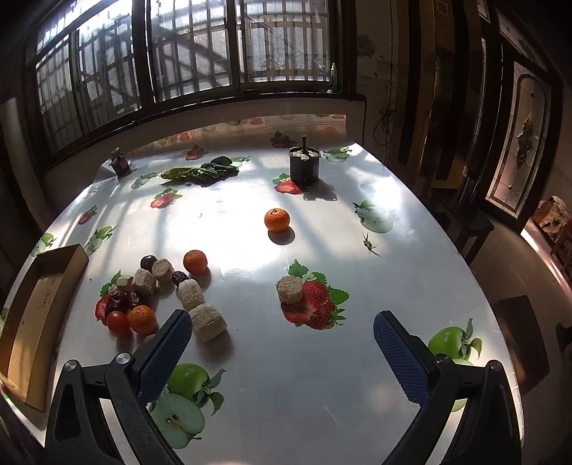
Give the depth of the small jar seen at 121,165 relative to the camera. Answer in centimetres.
57.6

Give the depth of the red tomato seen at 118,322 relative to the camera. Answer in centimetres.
17.6

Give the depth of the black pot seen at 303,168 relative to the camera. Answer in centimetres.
40.6

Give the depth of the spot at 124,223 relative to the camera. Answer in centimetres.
36.0

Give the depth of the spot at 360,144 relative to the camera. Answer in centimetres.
133.8

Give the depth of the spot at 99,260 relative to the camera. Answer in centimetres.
28.3

